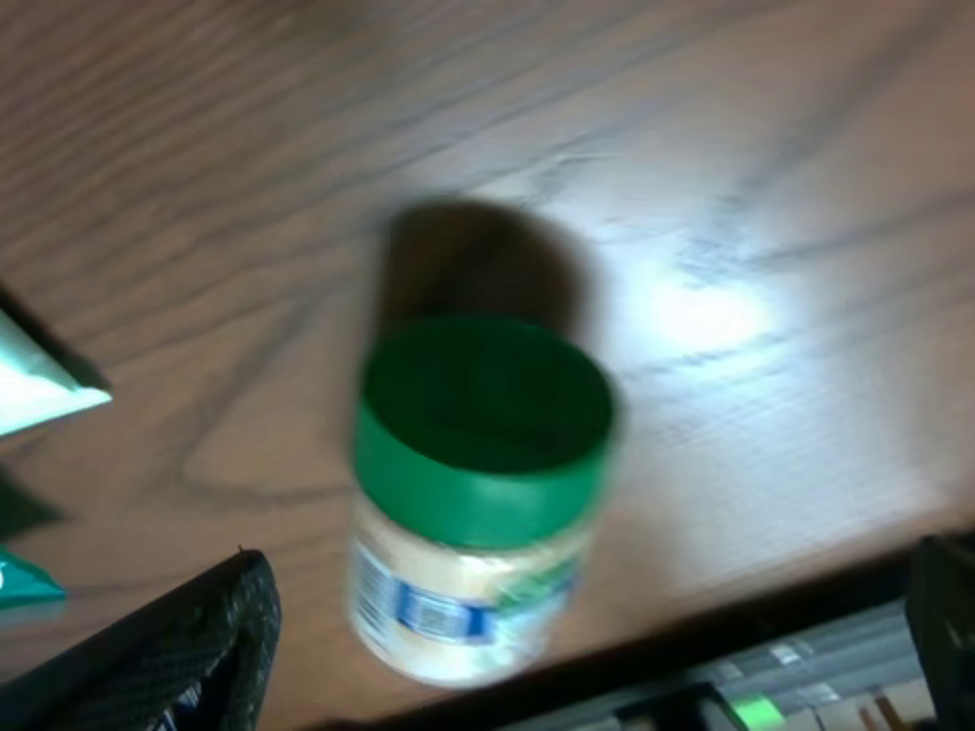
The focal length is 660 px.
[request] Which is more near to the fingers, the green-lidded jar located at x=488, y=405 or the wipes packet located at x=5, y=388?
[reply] the green-lidded jar
